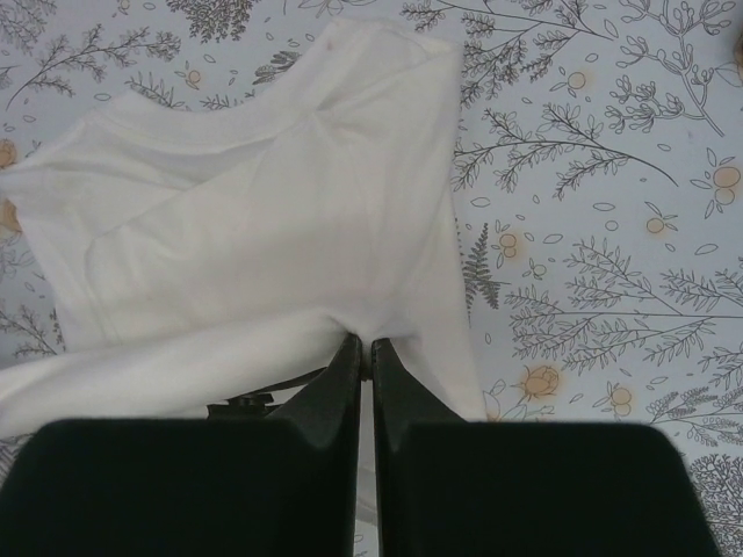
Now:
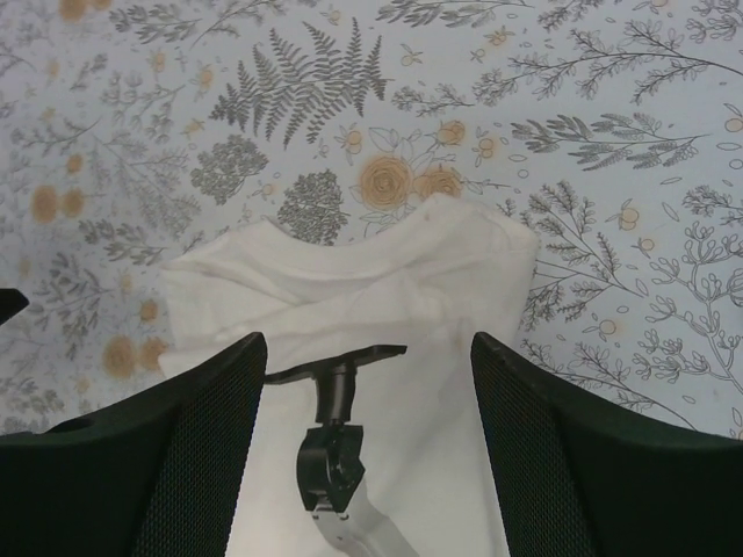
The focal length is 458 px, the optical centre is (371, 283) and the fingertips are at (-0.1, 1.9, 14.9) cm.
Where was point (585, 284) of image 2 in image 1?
[550, 35]
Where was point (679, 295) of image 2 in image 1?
[651, 31]
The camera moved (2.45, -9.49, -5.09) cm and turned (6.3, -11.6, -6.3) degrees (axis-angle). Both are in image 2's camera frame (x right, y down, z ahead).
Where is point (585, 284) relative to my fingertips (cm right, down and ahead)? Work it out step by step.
Same point in image 1: (550, 35)
Lens distortion: small
Without the rotation = (550, 35) rotated by (-6.3, 11.6, 6.3) degrees = (681, 100)
Shift in y = 100 − 284 = -184 px
Pixels from centre = 100 − 283 = -183 px
Depth = (focal length × move down − pixels from centre × move ahead) / shift = (458 × (-9.49) − (-183) × (-5.09)) / (-184) = (-4346.42 − 931.47) / (-184) = -5277.89 / (-184) = 28.7 cm
Right of the camera = (x − centre x) × depth / focal length = (585 − 371) × 28.7 / 458 = 13.4 cm
Down from the camera = (y − centre y) × depth / focal length = (284 − 283) × 28.7 / 458 = 0.1 cm
From the fingertips = (right, down, depth) − fingertips = (13.4, 0.1, 28.7) − (-0.1, 1.9, 14.9) = (13.5, -1.8, 13.8) cm
If I closed now, would that point be between the fingertips? no
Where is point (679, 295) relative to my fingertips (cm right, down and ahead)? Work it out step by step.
Same point in image 1: (651, 31)
Lens distortion: small
Without the rotation = (651, 31) rotated by (-6.3, 11.6, 6.3) degrees = (806, 98)
Shift in y = 98 − 295 = -197 px
Pixels from centre = 98 − 283 = -185 px
Depth = (focal length × move down − pixels from centre × move ahead) / shift = (458 × (-9.49) − (-185) × (-5.09)) / (-197) = (-4346.42 − 941.65) / (-197) = -5288.07 / (-197) = 26.8 cm
Right of the camera ≈ 18.2 cm
Down from the camera ≈ 0.7 cm
From the fingertips = (right, down, depth) − fingertips = (18.2, 0.7, 26.8) − (-0.1, 1.9, 14.9) = (18.3, -1.2, 11.9) cm
If I closed now, would that point be between the fingertips? no
